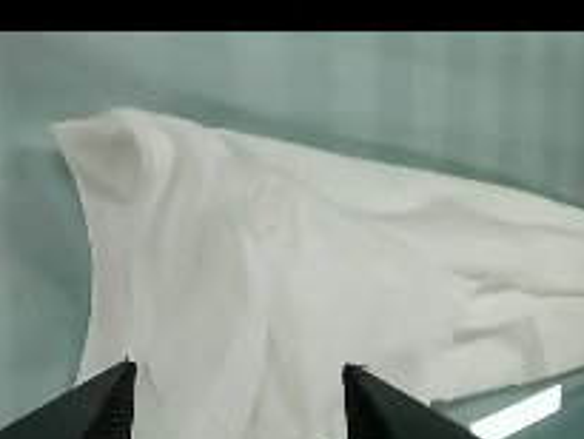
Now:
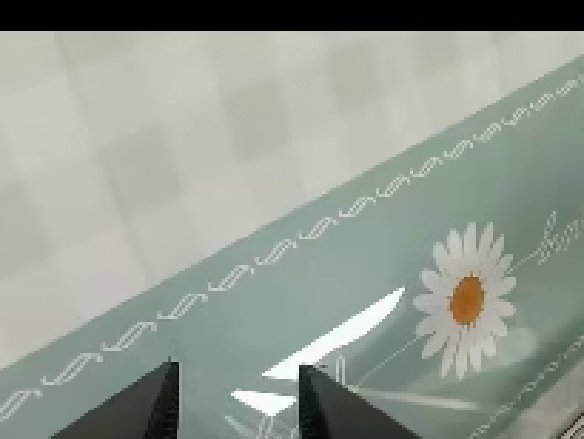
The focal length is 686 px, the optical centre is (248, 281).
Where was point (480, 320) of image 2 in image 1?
out of view
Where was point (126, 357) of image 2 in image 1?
out of view
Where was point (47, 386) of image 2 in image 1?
out of view
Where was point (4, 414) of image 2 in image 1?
out of view
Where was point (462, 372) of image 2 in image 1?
out of view
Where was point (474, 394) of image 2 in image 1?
out of view
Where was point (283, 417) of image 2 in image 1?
out of view
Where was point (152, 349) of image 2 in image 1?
out of view
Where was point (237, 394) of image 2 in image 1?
out of view
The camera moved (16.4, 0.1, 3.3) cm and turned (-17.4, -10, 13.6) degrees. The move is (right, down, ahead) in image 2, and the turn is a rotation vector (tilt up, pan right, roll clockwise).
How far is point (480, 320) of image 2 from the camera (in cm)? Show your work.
In image 1: out of view, so can't triangulate
Estimated depth ≈ 53.6 cm
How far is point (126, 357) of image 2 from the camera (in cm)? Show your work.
In image 1: out of view, so can't triangulate
Estimated depth ≈ 36.4 cm
